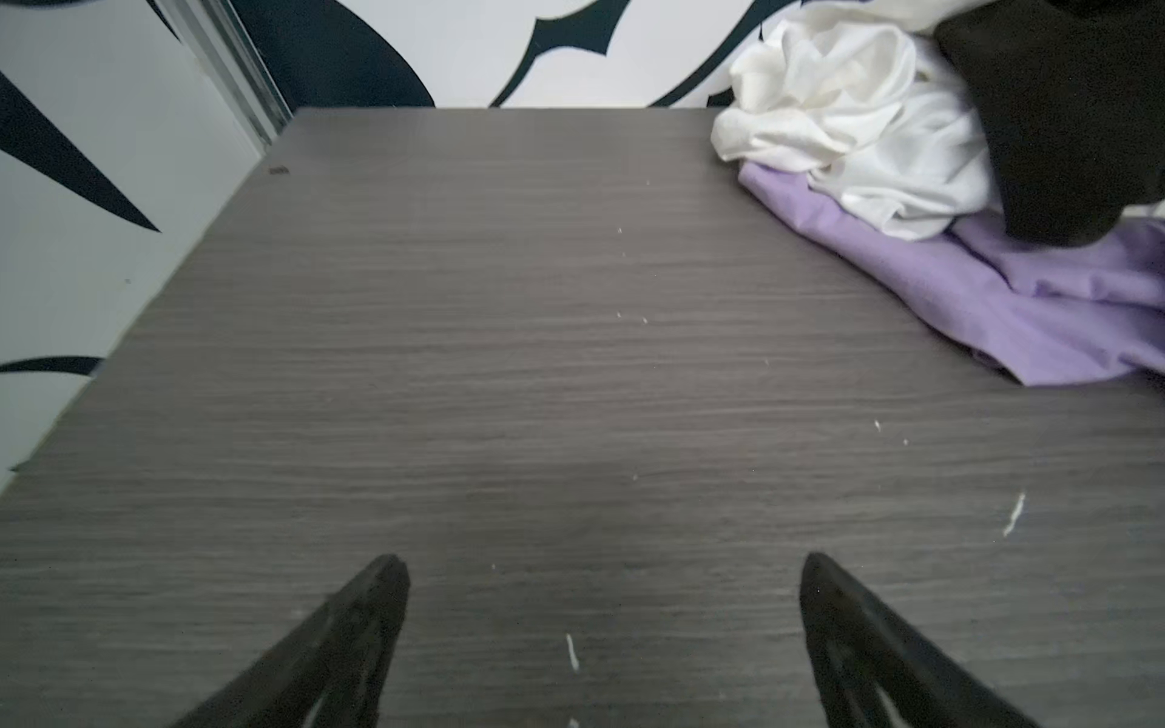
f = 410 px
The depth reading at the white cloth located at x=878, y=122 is 24 centimetres.
